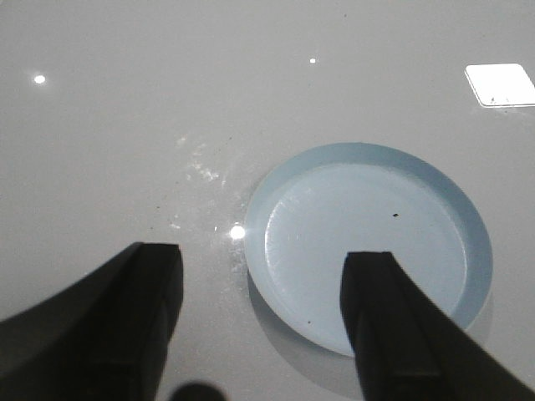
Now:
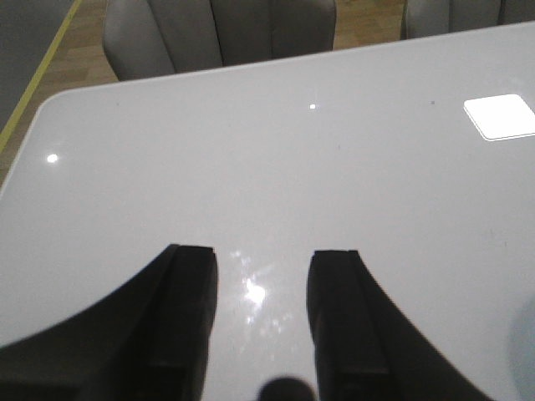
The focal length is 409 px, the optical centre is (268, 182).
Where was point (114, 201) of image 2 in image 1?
[101, 47]
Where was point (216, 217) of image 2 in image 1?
[210, 69]
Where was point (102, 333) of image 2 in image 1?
on the gripper
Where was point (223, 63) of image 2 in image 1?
out of view
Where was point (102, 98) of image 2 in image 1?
out of view
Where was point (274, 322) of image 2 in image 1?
[262, 160]
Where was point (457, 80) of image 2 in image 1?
out of view
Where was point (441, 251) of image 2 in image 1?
[441, 114]
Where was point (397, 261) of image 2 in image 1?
[394, 118]
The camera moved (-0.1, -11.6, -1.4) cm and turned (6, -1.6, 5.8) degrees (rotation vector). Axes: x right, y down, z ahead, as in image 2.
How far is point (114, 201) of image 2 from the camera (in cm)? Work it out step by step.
Match in image 1: (101, 47)
Lens distortion: small
With the camera's turn undone = (101, 47) rotated by (-6, 1.6, -5.8) degrees = (108, 110)
Shift in y = 110 - 201 = -91 px
Pixels from centre = 110 - 182 = -72 px
Depth = (focal length * move down - pixels from centre * move ahead) / shift = (409 * (-11.6) - (-72) * (-1.4)) / (-91) = (-4744.4 - 100.8) / (-91) = -4845.2 / (-91) = 53.2 cm
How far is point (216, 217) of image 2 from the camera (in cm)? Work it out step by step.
Match in image 1: (210, 69)
Lens distortion: small
With the camera's turn undone = (210, 69) rotated by (-6, 1.6, -5.8) degrees = (214, 120)
Shift in y = 120 - 217 = -97 px
Pixels from centre = 120 - 182 = -62 px
Depth = (focal length * move down - pixels from centre * move ahead) / shift = (409 * (-11.6) - (-62) * (-1.4)) / (-97) = (-4744.4 - 86.8) / (-97) = -4831.2 / (-97) = 49.8 cm
